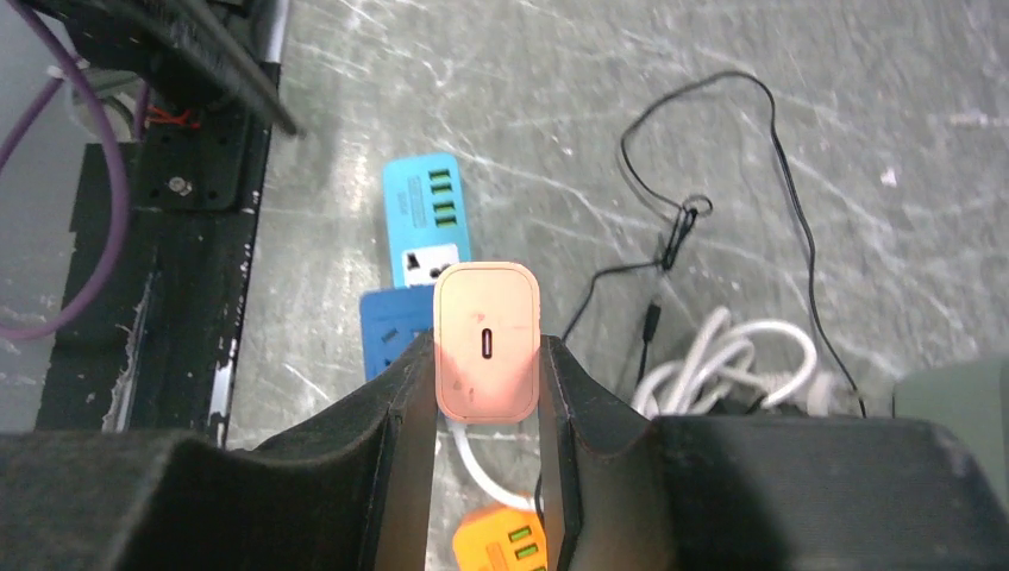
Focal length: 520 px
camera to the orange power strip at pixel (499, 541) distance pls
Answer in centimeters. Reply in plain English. The camera is separated from the orange power strip at pixel (499, 541) by 27.8 cm.
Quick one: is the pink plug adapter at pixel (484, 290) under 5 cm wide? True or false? True
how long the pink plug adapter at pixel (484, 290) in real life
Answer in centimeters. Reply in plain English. At its longest, the pink plug adapter at pixel (484, 290) measures roughly 4.2 cm.
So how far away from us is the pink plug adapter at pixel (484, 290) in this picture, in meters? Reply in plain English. The distance from the camera to the pink plug adapter at pixel (484, 290) is 0.134 m.
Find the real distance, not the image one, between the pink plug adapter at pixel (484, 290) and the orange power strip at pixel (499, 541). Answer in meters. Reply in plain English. The pink plug adapter at pixel (484, 290) and the orange power strip at pixel (499, 541) sit about 0.199 m from each other.
